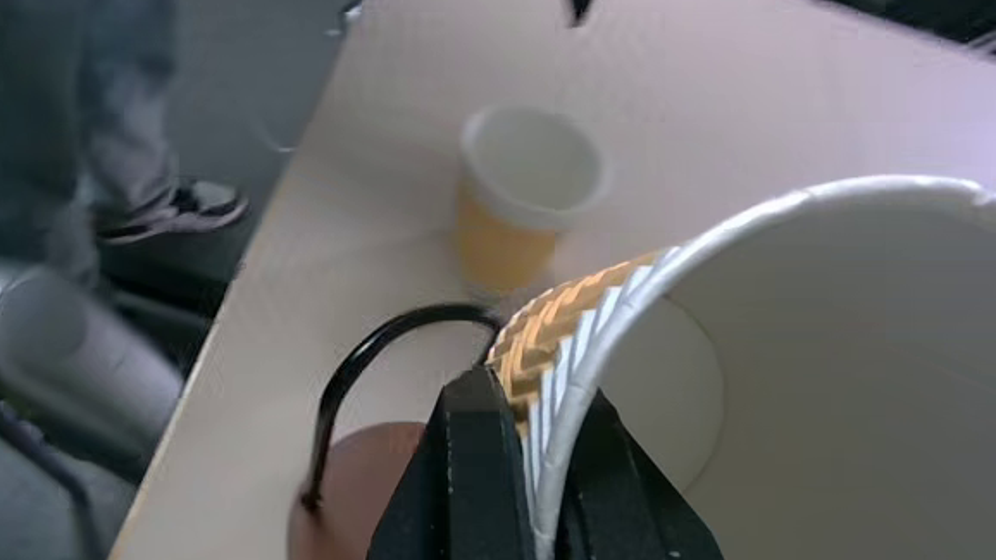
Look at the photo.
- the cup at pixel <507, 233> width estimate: 63 millimetres
